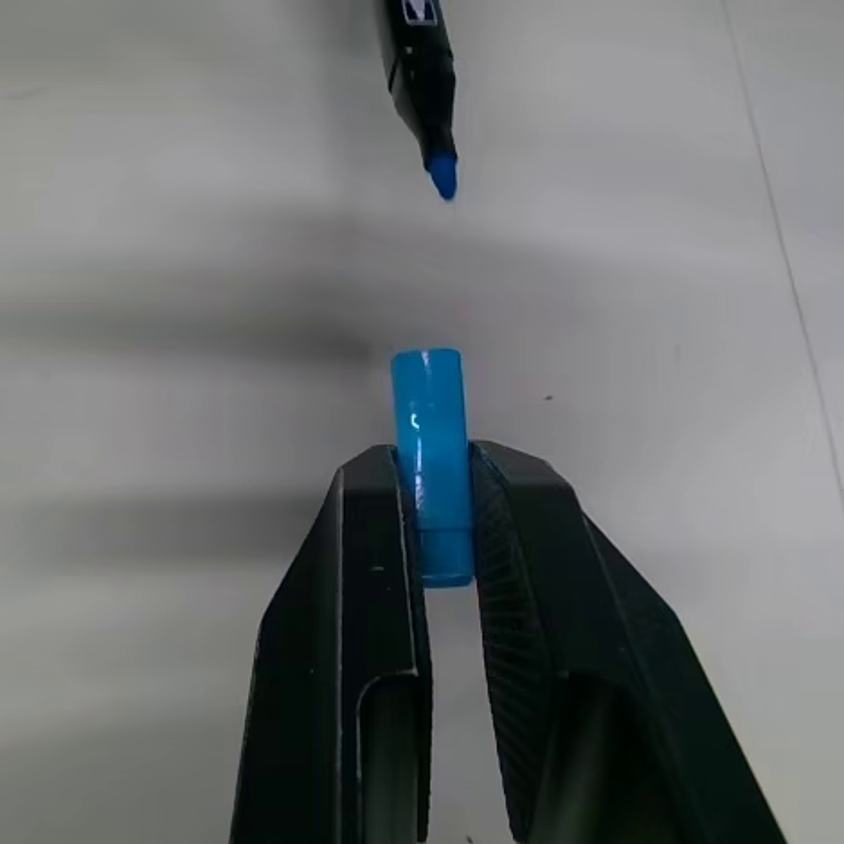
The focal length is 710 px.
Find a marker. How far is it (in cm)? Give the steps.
Pixel: (413, 27)
Edges: (394, 103), (454, 92)
Span in pixels = √((454 − 394)² + (103 − 92)²) = 61 px
Real span ≈ 1.4 cm
Distance = focal length × real span ÷ span in pixels = 710 × 1.4 ÷ 61 = 16.3 cm
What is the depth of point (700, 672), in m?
0.062
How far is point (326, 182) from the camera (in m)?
0.185
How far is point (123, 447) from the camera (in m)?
0.148
